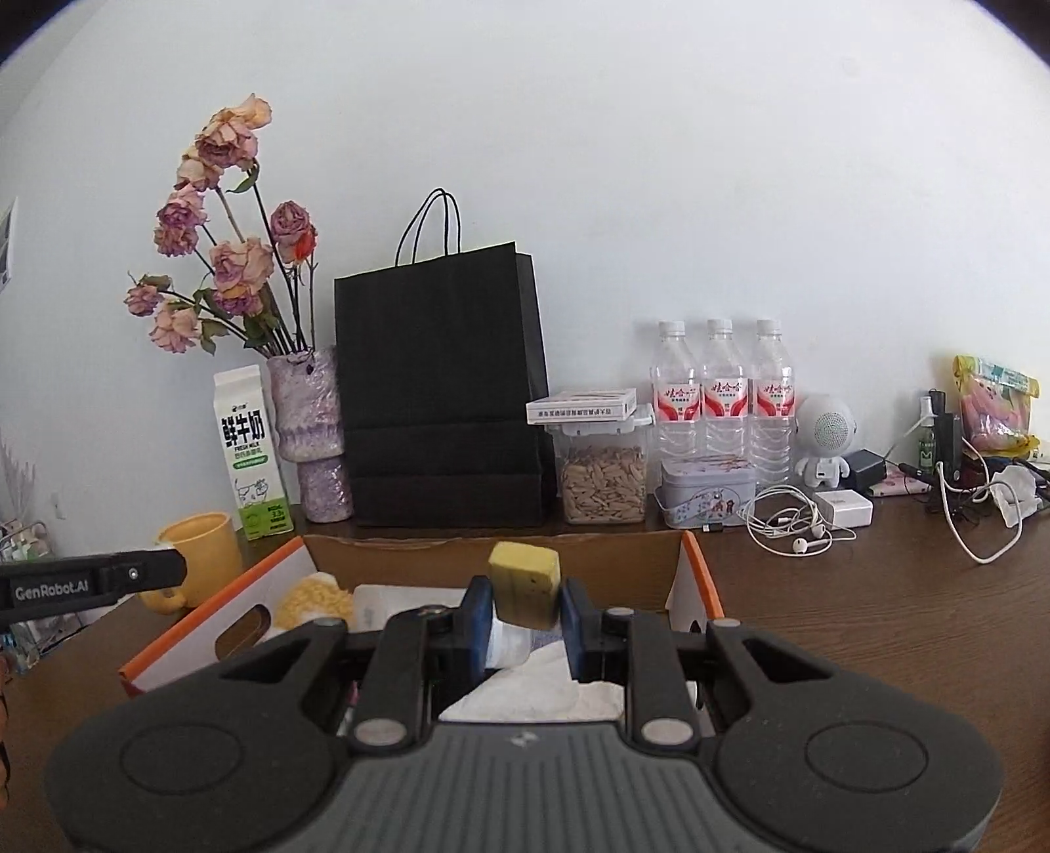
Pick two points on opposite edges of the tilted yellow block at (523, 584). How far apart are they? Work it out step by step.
Physical size ≈ 2.5 cm
Edge pixels: (521, 627), (526, 543)
Apparent size = √((526 − 521)² + (627 − 543)²) = 84 px
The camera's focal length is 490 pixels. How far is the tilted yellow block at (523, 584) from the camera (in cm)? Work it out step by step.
Distance = focal length × physical size ÷ apparent size = 490 × 2.5 ÷ 84 = 14.6 cm
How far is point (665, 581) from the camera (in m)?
0.355
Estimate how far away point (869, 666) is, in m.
0.253
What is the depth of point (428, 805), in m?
0.042
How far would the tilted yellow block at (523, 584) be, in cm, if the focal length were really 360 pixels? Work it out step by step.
Distance = focal length × physical size ÷ apparent size = 360 × 2.5 ÷ 84 = 10.7 cm
